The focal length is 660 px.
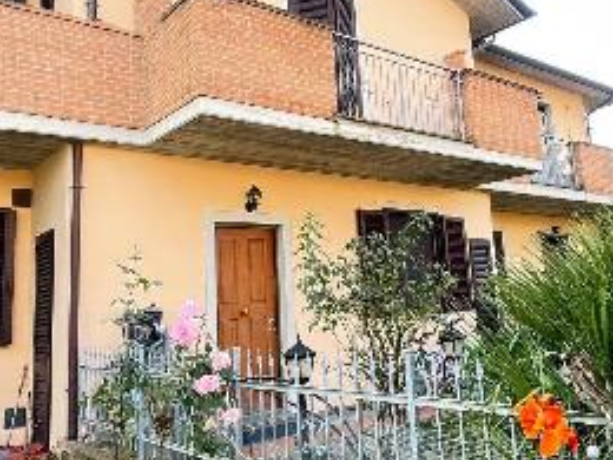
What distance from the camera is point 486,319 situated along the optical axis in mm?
3929

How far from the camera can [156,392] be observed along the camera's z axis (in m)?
5.96

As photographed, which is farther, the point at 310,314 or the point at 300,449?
the point at 310,314

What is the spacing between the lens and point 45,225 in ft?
28.3

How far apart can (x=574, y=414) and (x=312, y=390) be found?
6.40 ft

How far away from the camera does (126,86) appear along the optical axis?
8329mm

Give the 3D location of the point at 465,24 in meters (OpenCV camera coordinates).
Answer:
(3.46, -4.46, 13.82)

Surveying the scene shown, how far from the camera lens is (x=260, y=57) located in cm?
780

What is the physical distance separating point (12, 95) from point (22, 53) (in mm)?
526

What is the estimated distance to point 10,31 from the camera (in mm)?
7454

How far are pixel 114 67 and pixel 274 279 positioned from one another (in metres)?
3.68

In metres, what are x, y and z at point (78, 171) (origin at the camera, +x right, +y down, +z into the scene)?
(-2.72, -0.73, 8.00)

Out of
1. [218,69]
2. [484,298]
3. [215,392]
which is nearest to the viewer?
[484,298]

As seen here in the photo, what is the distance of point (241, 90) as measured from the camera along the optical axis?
7555mm

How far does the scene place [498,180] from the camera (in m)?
11.8

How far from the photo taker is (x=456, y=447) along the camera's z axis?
3.84 metres

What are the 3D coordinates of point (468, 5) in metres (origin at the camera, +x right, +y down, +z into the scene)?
(3.53, -4.89, 13.87)

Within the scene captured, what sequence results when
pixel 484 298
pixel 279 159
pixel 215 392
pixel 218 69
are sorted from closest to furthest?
pixel 484 298, pixel 215 392, pixel 218 69, pixel 279 159

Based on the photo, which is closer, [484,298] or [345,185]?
[484,298]

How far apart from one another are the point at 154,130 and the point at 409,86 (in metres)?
4.78

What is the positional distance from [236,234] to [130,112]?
2283 mm

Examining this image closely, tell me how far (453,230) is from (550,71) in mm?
7163
